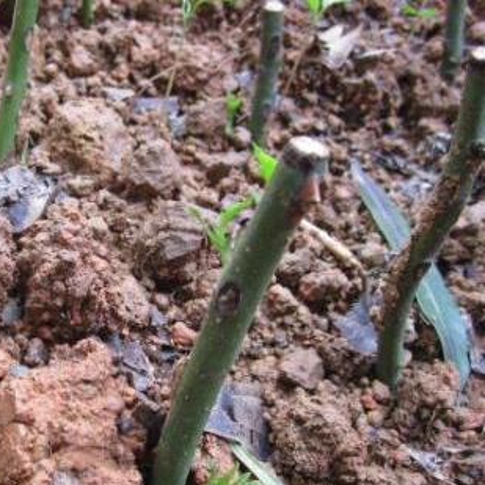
What's the dirt clump at pixel (77,278)'s width? [centimeters] A rough figure will do.
4cm

How broad is the green leaf at pixel (429,283)? [centimeters] A rough figure will do.
1cm

What is the distance between the camera and the dirt clump at pixel (77,278)? [centimeters] A rough figure will do.
37cm

